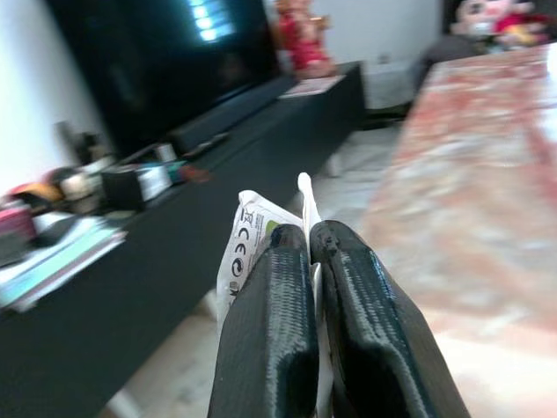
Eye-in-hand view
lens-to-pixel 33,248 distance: 27 inches
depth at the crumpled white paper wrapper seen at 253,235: 4 inches
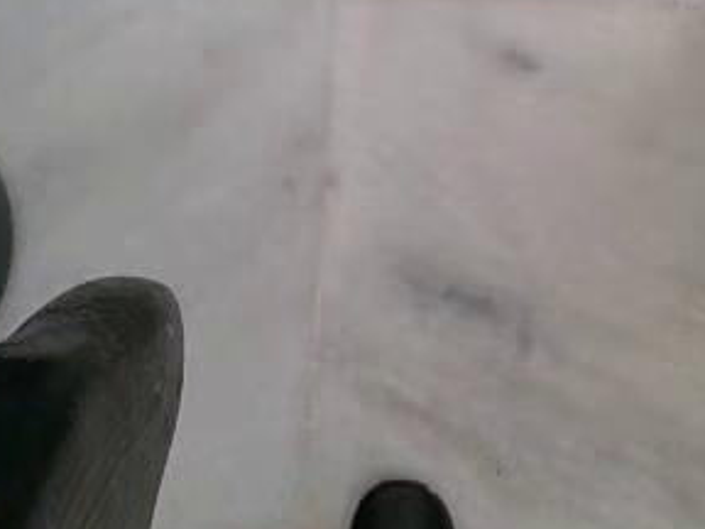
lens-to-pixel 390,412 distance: 26 inches
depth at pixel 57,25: 28 inches
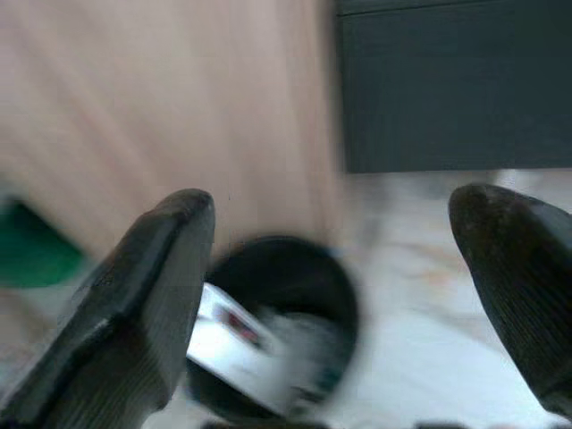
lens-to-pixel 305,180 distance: 21 inches
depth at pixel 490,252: 3 inches
